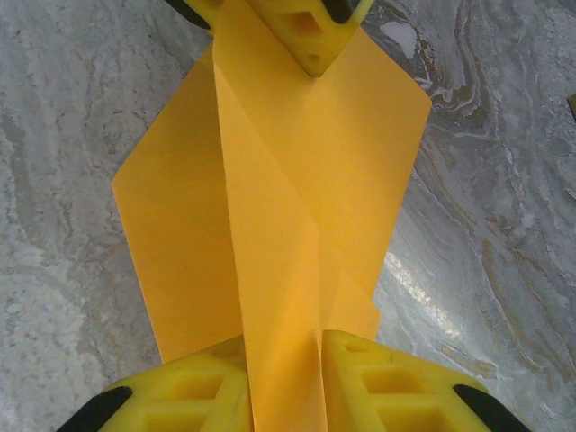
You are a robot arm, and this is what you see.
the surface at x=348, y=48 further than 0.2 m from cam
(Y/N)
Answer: N
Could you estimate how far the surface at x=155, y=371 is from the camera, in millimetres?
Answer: 71
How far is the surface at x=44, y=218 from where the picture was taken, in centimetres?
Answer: 10.8
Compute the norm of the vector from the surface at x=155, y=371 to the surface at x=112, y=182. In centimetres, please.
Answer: 7.0
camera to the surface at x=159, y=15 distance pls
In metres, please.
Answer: 0.141
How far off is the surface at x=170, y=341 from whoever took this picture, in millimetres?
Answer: 105
